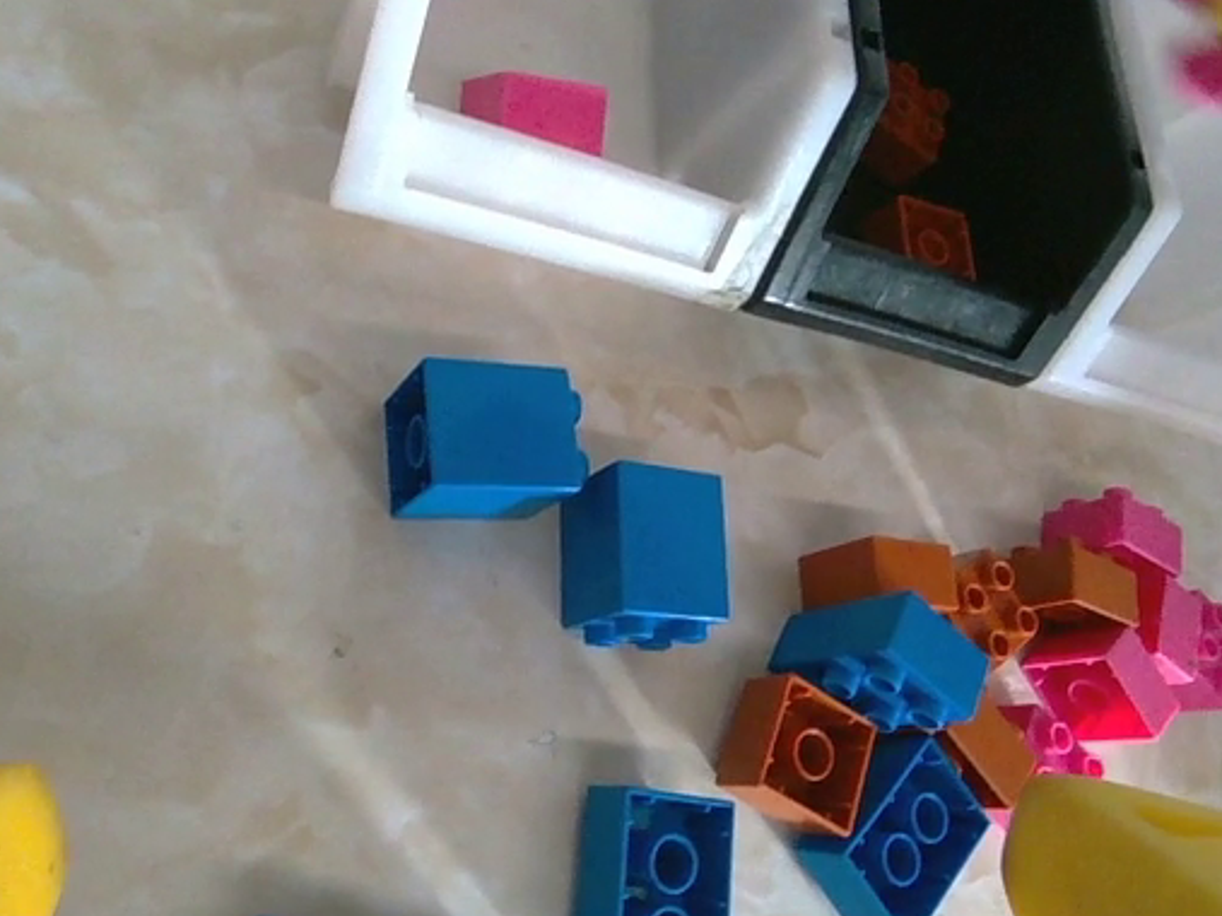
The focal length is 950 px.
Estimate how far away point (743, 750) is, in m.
0.25
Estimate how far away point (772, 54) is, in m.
0.26
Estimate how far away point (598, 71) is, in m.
0.31
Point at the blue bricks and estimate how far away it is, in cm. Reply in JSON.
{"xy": [654, 897], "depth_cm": 22.2}
